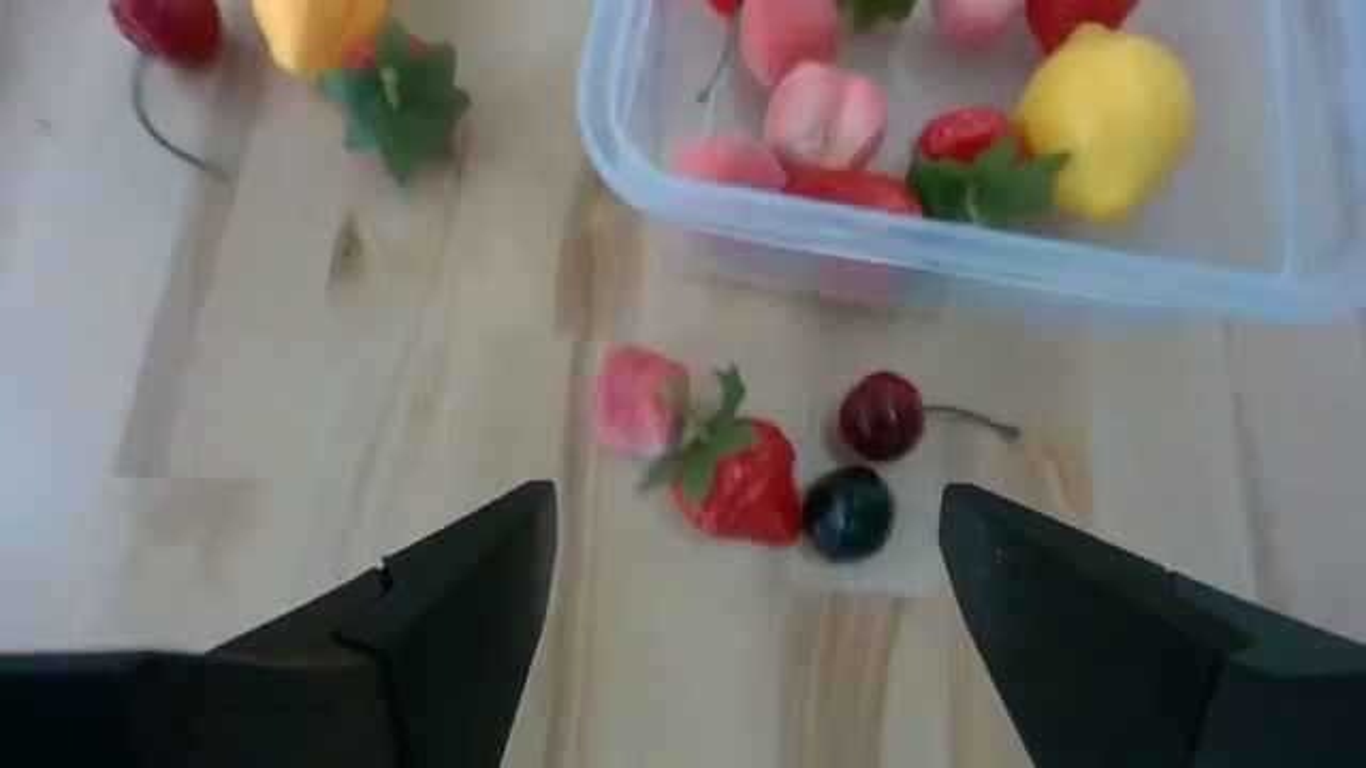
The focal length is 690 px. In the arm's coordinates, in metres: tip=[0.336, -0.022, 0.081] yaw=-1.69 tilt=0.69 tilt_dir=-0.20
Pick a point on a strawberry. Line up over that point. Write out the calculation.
Strawberry: at (739, 481)
Going straight down, the gripper lands at: (710, 560)
Error right in the picture ≈ 0.005 m
Error up in the picture ≈ 0.016 m
Picture right, in the arm's axes = (cos(yaw), sin(yaw)) = (cos(-1.69), sin(-1.69)) = (-0.119, -0.993)
Picture up, in the arm's axes = (-sin(yaw), cos(yaw)) = (0.993, -0.119)
Move = error right · picture right + error up · picture up = 0.005 · (-0.119, -0.993) + 0.016 · (0.993, -0.119) = (0.015, -0.007) m
New position = tip + move = (0.336, -0.022) + (0.015, -0.007) = (0.351, -0.029) m
Distance to move = √(0.015² + (-0.007)²) = 0.017 m
Lined up before the move (within 0.02 m)? 0.017 < 0.02, so yes
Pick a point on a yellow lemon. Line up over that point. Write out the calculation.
Yellow lemon: at (1106, 118)
Going straight down, the gripper lands at: (710, 560)
Error right in the picture ≈ 0.100 m
Error up in the picture ≈ 0.108 m
Picture right, in the arm's axes = (cos(yaw), sin(yaw)) = (cos(-1.69), sin(-1.69)) = (-0.119, -0.993)
Picture up, in the arm's axes = (-sin(yaw), cos(yaw)) = (0.993, -0.119)
Move = error right · picture right + error up · picture up = 0.100 · (-0.119, -0.993) + 0.108 · (0.993, -0.119) = (0.095, -0.112) m
New position = tip + move = (0.336, -0.022) + (0.095, -0.112) = (0.431, -0.134) m
Distance to move = √(0.095² + (-0.112)²) = 0.147 m
Lined up before the move (within 0.02 m)? 0.147 ≥ 0.02, so no
